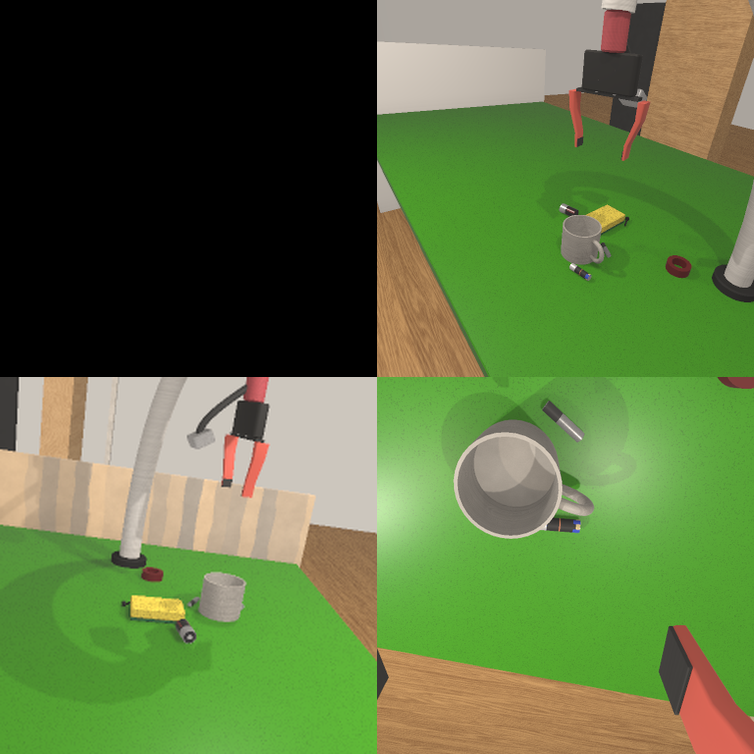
[INFO] camera range to the mug at (514, 481) (inches): 13.1
[INFO] Distance (the spot at pixel (446, 458), the spot at pixel (601, 400)) (inches): 6.2
[INFO] Euclidean the mug at (514, 481)–the battery at (563, 421) (inches): 3.0
[INFO] the spot at pixel (423, 403) vs the spot at pixel (721, 558) nearer: spot at pixel (423, 403)
[INFO] the battery at (563, 421) camera distance (inches): 11.8
[INFO] the spot at pixel (651, 434) z distance from camera (inches): 12.7
[INFO] shallower of the spot at pixel (654, 388) and the spot at pixel (650, 565): spot at pixel (654, 388)
